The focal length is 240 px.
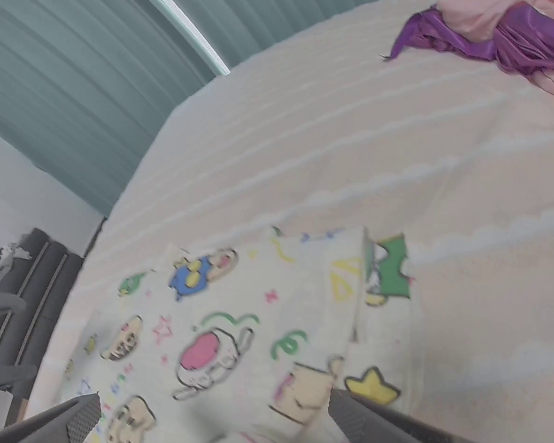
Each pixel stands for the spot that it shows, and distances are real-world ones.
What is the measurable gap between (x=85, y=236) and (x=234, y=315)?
2.208 meters

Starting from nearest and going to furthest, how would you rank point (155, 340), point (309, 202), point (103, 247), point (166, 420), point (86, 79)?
point (166, 420)
point (155, 340)
point (309, 202)
point (103, 247)
point (86, 79)

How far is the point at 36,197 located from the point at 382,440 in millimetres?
2299

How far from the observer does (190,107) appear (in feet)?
3.023

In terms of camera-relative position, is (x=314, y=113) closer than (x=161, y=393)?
No

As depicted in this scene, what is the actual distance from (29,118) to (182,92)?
1.182 meters

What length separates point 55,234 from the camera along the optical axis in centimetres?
140.6

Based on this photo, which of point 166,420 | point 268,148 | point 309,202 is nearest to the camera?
point 166,420

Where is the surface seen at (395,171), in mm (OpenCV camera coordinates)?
(101, -44, 211)

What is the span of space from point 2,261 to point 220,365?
205.5 cm

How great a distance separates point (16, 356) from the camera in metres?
0.777

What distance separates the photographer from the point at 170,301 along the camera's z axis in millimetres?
167

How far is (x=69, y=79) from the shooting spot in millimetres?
1128

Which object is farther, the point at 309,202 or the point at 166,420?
the point at 309,202

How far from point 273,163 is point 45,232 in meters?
2.016

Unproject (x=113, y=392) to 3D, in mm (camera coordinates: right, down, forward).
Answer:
(-114, 121, 119)

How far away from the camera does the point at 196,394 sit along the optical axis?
0.108 m

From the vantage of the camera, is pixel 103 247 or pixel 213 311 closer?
pixel 213 311

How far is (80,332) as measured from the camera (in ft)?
0.869

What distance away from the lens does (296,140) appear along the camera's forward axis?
32.0 cm

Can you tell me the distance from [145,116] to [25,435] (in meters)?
1.831

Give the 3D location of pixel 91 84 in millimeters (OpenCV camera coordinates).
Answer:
(-1097, -964, 1208)

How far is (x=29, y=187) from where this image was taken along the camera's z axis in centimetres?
129.1
